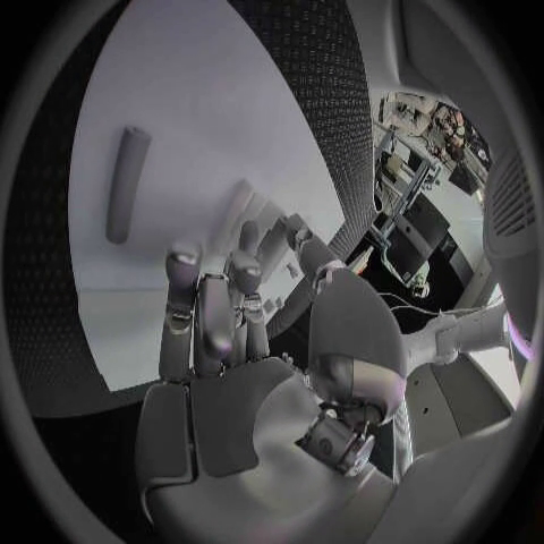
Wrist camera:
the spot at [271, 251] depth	0.14 meters
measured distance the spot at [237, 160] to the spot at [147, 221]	0.07 meters
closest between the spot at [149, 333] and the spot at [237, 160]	The spot at [237, 160]
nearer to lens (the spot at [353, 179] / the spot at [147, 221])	The spot at [147, 221]
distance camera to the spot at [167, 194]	0.08 meters
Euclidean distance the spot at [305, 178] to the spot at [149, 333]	0.23 meters
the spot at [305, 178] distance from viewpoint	0.15 meters
